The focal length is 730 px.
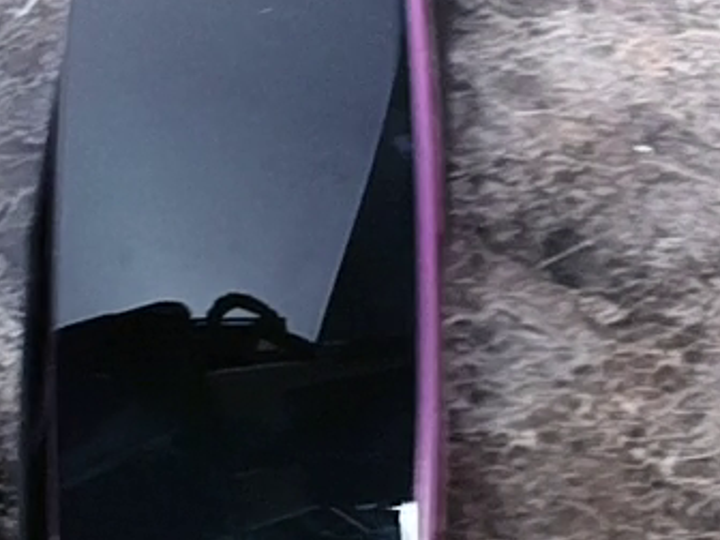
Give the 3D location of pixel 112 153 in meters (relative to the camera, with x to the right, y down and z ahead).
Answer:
(-0.042, -0.021, 0.121)

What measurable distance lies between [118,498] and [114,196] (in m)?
0.051

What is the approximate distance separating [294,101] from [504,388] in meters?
0.055

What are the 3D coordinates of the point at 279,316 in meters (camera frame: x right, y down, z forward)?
(-0.012, 0.007, 0.106)

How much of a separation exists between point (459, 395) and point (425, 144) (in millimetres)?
41

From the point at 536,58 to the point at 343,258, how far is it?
5.2cm

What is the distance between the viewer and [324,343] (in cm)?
10.3

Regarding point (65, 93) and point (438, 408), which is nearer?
point (438, 408)

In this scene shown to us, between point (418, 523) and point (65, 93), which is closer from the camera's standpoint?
point (418, 523)

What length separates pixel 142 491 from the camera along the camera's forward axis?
11.2 cm

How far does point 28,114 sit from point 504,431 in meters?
0.118

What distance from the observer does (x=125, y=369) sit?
0.115m

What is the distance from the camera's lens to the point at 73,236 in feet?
0.403

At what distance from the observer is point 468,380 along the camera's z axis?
0.117 m

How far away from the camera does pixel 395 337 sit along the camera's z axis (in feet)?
0.327

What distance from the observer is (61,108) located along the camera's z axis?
0.419 ft

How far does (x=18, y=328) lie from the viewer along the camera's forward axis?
14.0 cm

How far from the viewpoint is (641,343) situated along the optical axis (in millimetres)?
111

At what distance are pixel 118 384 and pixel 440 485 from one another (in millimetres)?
55

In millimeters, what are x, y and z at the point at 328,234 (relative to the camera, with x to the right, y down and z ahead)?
(-4, -5, 105)
